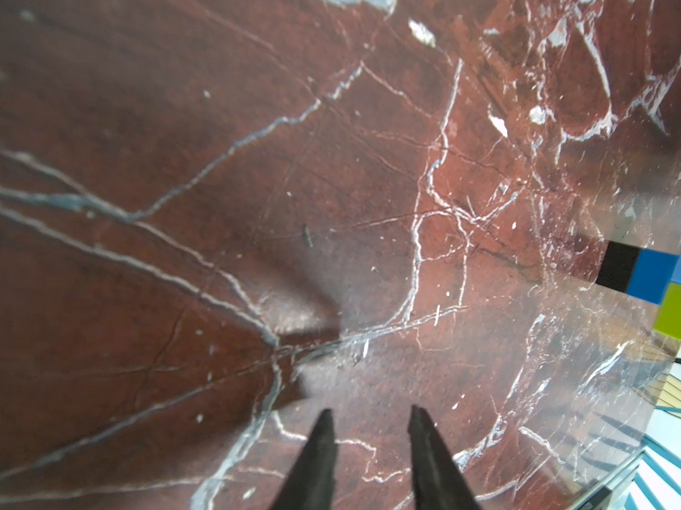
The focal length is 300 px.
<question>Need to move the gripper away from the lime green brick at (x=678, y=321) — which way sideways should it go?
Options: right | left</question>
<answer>left</answer>
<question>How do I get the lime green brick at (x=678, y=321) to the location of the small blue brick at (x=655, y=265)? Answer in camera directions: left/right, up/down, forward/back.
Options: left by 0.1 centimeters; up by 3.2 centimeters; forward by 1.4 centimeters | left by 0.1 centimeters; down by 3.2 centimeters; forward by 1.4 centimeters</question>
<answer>left by 0.1 centimeters; up by 3.2 centimeters; forward by 1.4 centimeters</answer>
